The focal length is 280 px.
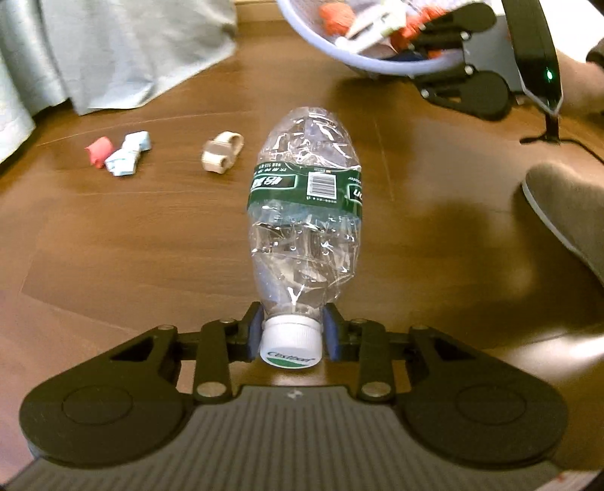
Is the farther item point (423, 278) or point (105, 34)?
point (105, 34)

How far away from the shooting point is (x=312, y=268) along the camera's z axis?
0.14 metres

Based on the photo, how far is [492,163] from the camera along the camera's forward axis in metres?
0.28

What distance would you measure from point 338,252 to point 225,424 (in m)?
0.11

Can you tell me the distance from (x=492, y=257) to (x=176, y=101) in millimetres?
449

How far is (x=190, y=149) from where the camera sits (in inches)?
11.45

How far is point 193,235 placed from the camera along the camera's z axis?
0.23 m

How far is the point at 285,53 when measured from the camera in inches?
17.74

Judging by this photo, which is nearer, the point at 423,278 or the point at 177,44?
the point at 423,278

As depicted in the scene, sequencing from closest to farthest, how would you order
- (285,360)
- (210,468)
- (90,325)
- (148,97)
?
(210,468) < (285,360) < (90,325) < (148,97)

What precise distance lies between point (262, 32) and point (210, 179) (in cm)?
53.7

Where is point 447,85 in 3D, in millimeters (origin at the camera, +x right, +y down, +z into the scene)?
(133, -136, 192)

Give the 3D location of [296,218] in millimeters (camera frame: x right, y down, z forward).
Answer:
(1, -11, 139)

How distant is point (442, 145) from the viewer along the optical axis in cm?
28.7

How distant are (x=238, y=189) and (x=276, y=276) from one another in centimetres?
13.8

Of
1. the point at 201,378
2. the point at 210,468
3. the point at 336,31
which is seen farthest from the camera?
the point at 336,31

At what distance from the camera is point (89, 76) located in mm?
335

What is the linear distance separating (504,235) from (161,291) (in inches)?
12.16

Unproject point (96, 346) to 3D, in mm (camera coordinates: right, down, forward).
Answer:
(-157, 83, 174)

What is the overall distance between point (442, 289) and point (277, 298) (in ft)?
0.45

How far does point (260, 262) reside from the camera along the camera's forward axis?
142 millimetres

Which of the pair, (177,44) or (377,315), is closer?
(377,315)

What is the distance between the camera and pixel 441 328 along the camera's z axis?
179 millimetres
